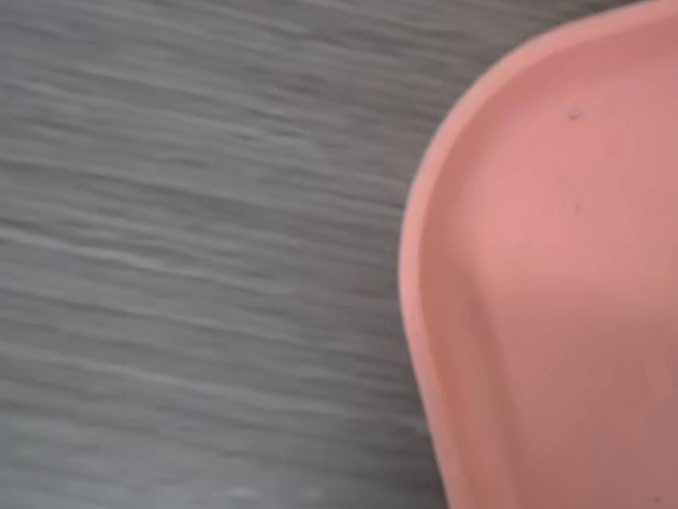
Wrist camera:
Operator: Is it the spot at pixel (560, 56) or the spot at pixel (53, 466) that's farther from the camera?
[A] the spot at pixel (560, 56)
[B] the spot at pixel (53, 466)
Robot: [B]
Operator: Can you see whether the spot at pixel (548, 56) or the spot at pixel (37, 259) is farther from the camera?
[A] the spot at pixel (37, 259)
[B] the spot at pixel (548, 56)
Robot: [A]
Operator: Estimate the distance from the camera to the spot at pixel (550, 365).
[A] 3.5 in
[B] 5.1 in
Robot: [A]
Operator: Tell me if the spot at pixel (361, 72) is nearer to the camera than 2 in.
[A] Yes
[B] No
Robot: [B]
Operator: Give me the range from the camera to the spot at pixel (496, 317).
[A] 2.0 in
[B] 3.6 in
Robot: [B]
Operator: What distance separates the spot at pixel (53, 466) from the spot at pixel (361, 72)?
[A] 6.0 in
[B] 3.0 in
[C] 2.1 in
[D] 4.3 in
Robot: [B]
